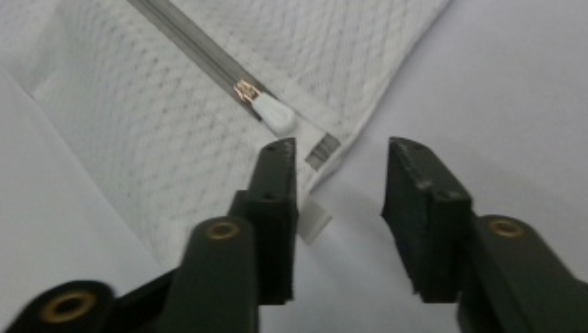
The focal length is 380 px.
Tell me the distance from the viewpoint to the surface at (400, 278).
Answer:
0.123 m
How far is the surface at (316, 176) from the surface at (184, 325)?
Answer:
0.095 m
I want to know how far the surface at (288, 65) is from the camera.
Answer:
0.167 m
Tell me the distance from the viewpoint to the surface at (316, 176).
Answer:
0.142 m
